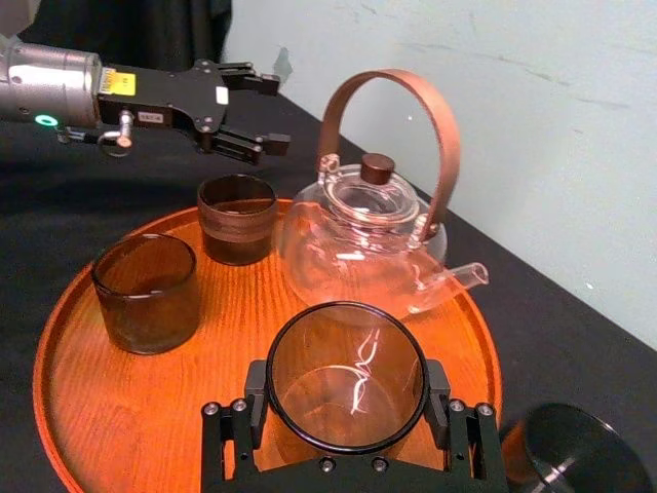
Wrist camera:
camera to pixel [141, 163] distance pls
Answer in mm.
506 millimeters
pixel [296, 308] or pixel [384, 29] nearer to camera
Pixel [296, 308]
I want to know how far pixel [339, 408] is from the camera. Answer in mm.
195 millimeters
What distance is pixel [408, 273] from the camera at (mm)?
307 millimeters
